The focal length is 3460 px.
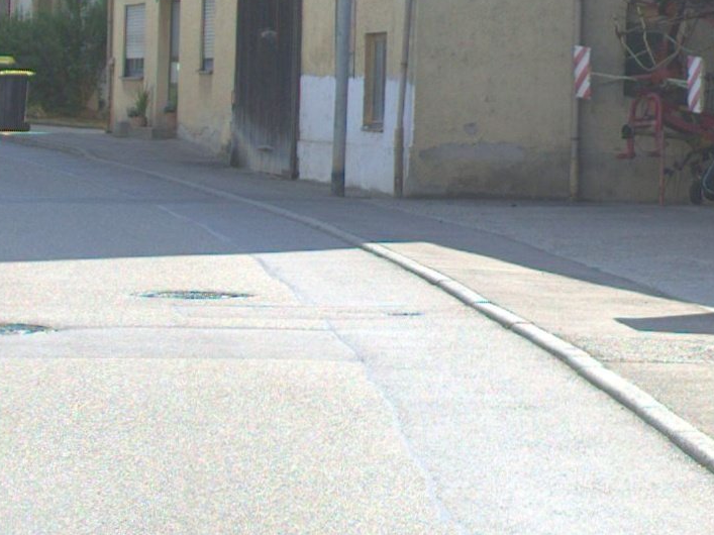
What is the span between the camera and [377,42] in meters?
40.3

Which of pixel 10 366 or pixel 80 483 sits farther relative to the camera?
pixel 10 366

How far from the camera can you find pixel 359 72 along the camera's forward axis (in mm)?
44528

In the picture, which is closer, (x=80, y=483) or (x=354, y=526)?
(x=354, y=526)

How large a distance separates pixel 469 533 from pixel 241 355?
680 cm

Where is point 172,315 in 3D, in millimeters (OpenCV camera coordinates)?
(-1123, 288, 21115)

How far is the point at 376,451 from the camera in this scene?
45.2ft

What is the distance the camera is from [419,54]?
4137cm

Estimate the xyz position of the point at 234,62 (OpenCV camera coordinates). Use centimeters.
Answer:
(-188, -313, 5291)

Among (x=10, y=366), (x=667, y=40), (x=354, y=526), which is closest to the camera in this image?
(x=354, y=526)

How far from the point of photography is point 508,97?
133ft

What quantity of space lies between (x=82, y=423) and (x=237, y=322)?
584 cm

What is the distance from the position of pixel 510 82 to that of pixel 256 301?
1829 cm

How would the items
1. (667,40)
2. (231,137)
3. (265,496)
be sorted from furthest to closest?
(231,137), (667,40), (265,496)

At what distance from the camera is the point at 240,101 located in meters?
52.0

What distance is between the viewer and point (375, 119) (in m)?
40.4

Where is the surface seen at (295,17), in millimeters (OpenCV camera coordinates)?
(-849, -3439, 47814)

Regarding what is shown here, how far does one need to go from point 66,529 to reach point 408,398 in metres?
4.70

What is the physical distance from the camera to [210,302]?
2232cm

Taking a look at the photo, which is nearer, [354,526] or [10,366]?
[354,526]

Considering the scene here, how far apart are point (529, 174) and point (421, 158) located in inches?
57.0

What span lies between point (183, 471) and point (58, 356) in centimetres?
509

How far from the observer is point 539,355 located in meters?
18.2
